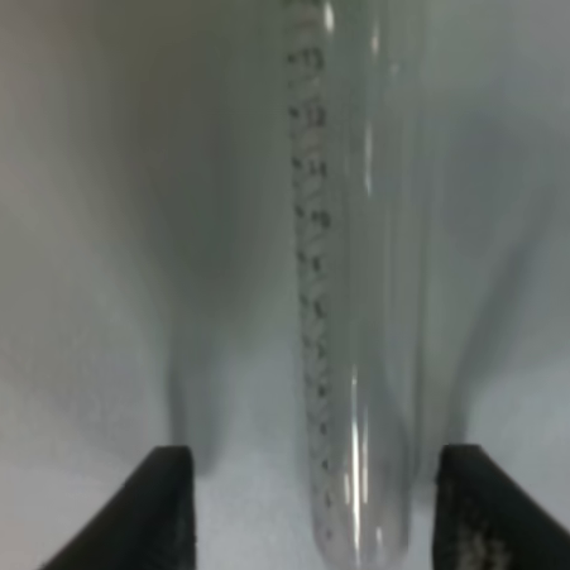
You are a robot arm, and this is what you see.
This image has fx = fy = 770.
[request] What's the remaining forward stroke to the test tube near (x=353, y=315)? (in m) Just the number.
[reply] 0.007
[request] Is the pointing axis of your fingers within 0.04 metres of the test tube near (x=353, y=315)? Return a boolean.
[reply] True
